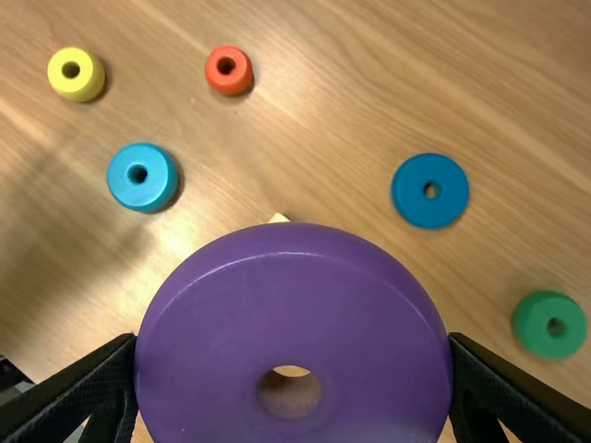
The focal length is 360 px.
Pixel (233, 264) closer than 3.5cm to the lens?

No.

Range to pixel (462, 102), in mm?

334mm.

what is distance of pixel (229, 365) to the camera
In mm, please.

79mm.

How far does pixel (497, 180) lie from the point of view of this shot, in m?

0.329m.

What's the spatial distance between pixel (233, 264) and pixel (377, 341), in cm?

3.5cm.

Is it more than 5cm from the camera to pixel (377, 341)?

Yes.

